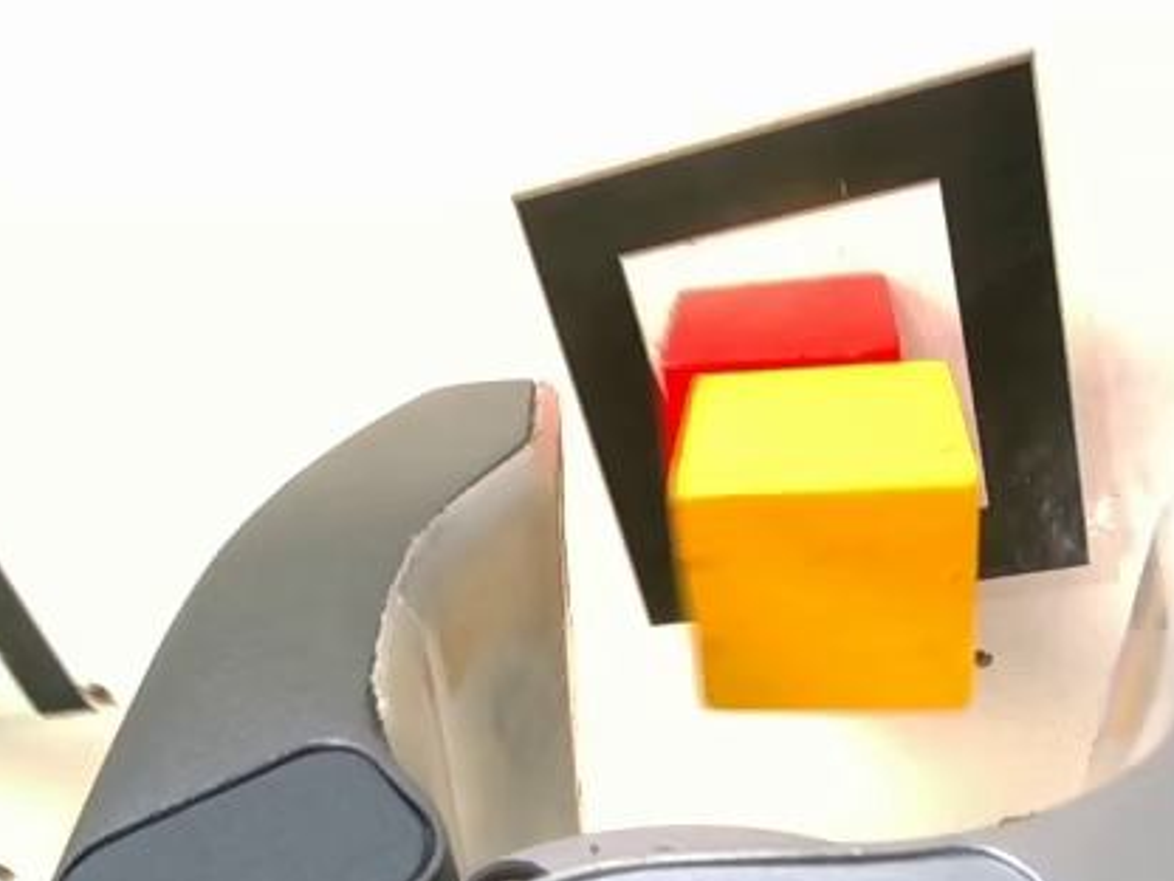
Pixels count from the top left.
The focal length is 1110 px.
the yellow cube at pixel (822, 487) depth value = 14.9 cm
direct distance the red cube at pixel (811, 323)–the yellow cube at pixel (822, 487) = 5.8 cm
the red cube at pixel (811, 323) camera depth = 19.8 cm
